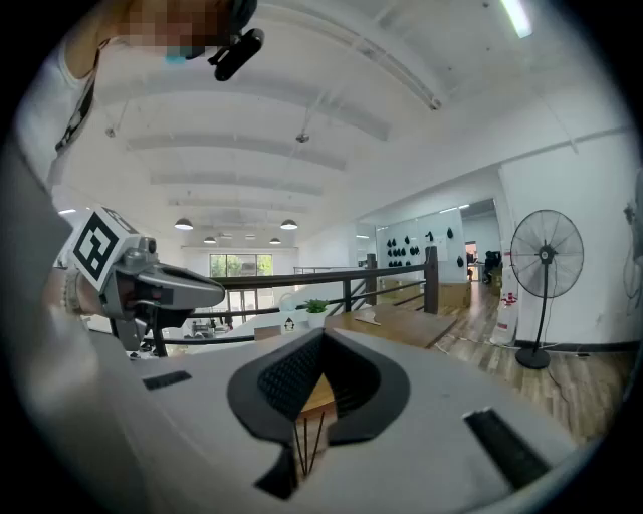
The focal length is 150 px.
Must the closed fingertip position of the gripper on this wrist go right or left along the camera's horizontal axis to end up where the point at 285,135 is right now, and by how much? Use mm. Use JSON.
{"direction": "left", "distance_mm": 804}

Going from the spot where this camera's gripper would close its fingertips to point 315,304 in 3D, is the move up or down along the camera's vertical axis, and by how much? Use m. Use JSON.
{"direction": "down", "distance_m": 0.231}

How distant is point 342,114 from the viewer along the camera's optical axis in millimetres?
2043

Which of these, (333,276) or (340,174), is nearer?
(333,276)

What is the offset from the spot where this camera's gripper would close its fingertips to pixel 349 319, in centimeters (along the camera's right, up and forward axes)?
(17.1, -36.9, 80.5)

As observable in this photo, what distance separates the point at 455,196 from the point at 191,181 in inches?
278.91

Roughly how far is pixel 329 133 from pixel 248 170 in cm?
240.3

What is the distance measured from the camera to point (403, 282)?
4.055 m

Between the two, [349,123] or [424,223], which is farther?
[424,223]

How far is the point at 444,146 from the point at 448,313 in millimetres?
3032

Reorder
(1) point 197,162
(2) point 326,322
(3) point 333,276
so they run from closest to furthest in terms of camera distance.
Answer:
(2) point 326,322 < (3) point 333,276 < (1) point 197,162

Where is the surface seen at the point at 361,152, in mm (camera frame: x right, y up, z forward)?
(925, 2494, 3250)

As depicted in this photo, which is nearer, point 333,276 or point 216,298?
point 216,298

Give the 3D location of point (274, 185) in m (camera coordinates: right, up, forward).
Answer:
(-1.524, 2.146, 4.387)

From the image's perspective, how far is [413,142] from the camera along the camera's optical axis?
2.050 metres

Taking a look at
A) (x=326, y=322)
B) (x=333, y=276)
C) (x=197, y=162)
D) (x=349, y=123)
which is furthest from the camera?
(x=197, y=162)

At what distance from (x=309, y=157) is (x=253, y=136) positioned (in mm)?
1423

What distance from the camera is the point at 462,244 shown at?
9.574 feet

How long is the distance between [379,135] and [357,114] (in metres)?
0.603

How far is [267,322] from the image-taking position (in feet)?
7.124

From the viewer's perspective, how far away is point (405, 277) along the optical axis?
13.706 feet

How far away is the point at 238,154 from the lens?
3.007 metres

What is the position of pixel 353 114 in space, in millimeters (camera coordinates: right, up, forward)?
(527, 2468, 2102)

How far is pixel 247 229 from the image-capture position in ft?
20.917

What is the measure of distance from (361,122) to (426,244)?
11.332 feet

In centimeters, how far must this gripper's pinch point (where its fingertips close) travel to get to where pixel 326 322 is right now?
86.5

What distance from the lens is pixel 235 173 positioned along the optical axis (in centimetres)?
366.8
